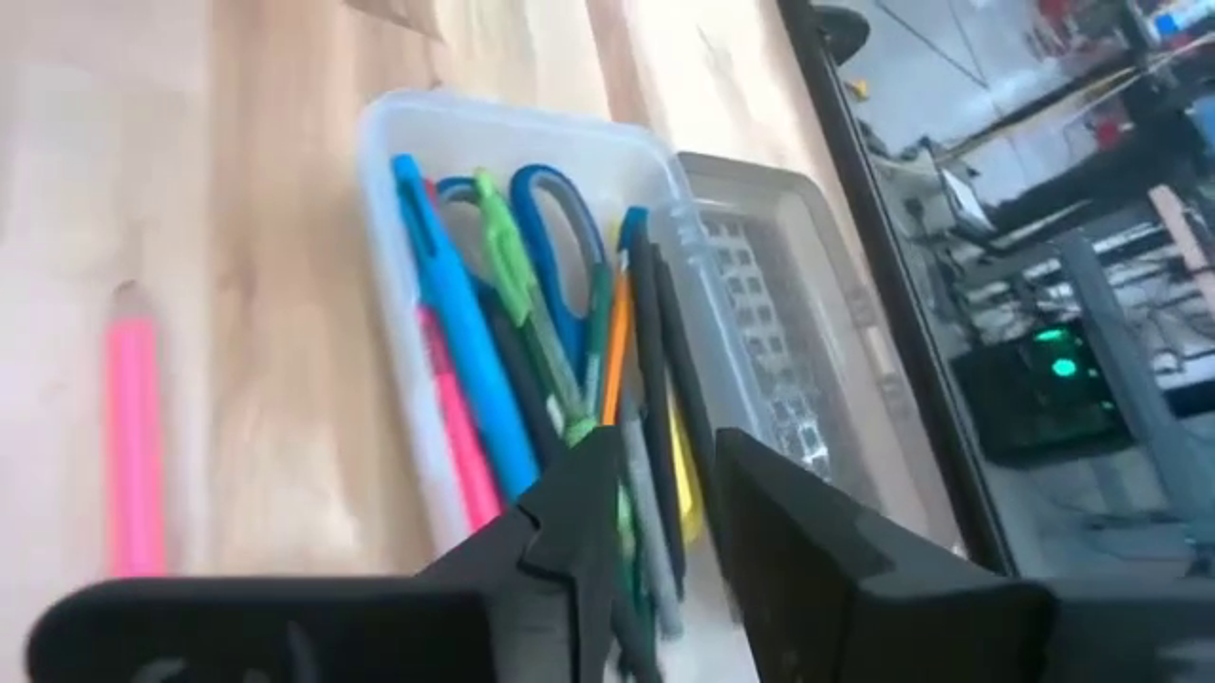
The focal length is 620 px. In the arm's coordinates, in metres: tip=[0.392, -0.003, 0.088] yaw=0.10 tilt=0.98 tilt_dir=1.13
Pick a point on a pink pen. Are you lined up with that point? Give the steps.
Pink pen: pixel (479, 492)
Where the gripper would land if lowered straight down: (430, 523)
Offset right in the picture ≈ 0.009 m
Offset up in the picture ≈ 0.008 m
Picture right, in the arm's axes = (cos(yaw), sin(yaw)) = (cos(0.10), sin(0.10)) = (0.995, 0.100)
Picture up, in the arm's axes = (-sin(yaw), cos(yaw)) = (-0.100, 0.995)
Move = offset right × picture right + offset up × picture up = 0.009 × (0.995, 0.100) + 0.008 × (-0.100, 0.995) = (0.008, 0.009) m
Goal = tip + move = (0.392, -0.003) + (0.008, 0.009) = (0.400, 0.006) m
Length of the move = √(0.008² + 0.009²) = 0.012 m
Lined up (within 0.02 m)? 0.012 < 0.02, so yes
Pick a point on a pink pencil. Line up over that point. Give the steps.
Pink pencil: pixel (133, 378)
Where the gripper would land if lowered straight down: (430, 523)
Offset right in the picture ≈ -0.082 m
Offset up in the picture ≈ 0.027 m
Picture right, in the arm's axes = (cos(yaw), sin(yaw)) = (cos(0.10), sin(0.10)) = (0.995, 0.100)
Picture up, in the arm's axes = (-sin(yaw), cos(yaw)) = (-0.100, 0.995)
Move = offset right × picture right + offset up × picture up = -0.082 × (0.995, 0.100) + 0.027 × (-0.100, 0.995) = (-0.084, 0.019) m
Goal = tip + move = (0.392, -0.003) + (-0.084, 0.019) = (0.308, 0.016) m
Length of the move = √((-0.084)² + 0.019²) = 0.086 m
Lined up before the move (within 0.02 m)? 0.086 ≥ 0.02, so no
